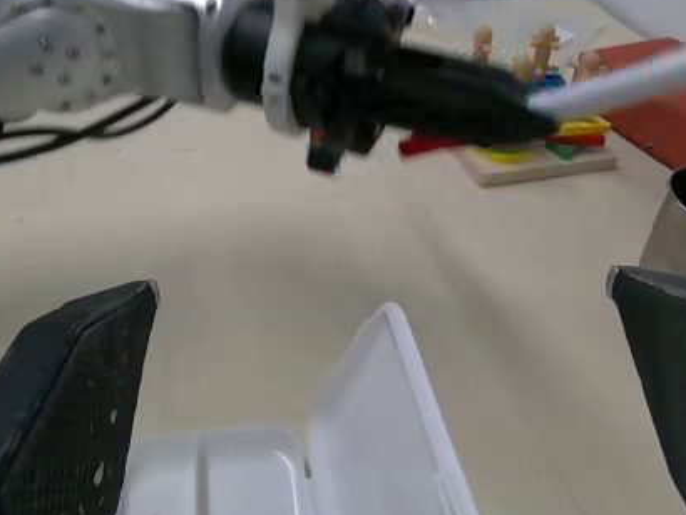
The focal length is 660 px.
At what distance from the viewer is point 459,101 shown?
265mm

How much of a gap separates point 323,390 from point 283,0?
17.2cm

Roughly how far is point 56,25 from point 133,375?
0.729 ft

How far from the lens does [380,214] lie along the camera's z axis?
48.0cm

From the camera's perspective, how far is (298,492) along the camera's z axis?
30.5cm

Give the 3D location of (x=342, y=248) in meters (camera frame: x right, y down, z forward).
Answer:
(-0.001, -0.007, 0.447)

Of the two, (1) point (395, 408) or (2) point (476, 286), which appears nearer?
(1) point (395, 408)

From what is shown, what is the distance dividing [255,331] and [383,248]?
0.115 meters

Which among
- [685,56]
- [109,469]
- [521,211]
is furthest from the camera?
[521,211]

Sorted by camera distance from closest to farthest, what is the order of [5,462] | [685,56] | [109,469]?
1. [5,462]
2. [109,469]
3. [685,56]

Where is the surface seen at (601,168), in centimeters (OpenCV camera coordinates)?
(21.4, -7.5, 55.0)

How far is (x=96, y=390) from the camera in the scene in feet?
0.254

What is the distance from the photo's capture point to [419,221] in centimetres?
47.8

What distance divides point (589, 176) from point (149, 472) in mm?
410

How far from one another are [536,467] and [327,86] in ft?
0.688

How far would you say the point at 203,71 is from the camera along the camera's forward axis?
0.908 ft

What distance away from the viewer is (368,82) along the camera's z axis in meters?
0.262

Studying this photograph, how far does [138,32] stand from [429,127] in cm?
12.8

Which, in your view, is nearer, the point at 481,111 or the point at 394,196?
the point at 481,111

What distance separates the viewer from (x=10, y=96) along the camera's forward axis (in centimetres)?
27.8

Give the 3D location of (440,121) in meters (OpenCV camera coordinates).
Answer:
(0.040, -0.056, 0.270)

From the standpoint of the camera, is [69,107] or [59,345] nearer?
[59,345]

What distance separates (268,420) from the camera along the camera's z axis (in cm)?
33.6
